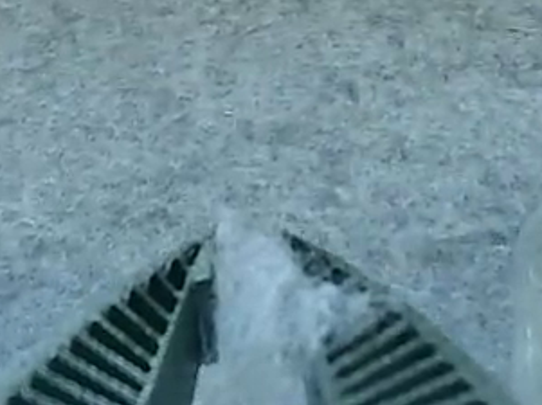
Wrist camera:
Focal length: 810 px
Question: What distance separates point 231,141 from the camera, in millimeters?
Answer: About 236mm.

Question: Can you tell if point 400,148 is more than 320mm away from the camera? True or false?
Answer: False.

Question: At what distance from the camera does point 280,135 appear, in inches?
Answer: About 9.3in.

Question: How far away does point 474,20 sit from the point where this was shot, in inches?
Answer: About 10.3in.

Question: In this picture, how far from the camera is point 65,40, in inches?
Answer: About 10.3in.

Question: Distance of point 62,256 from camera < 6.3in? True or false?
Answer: False.

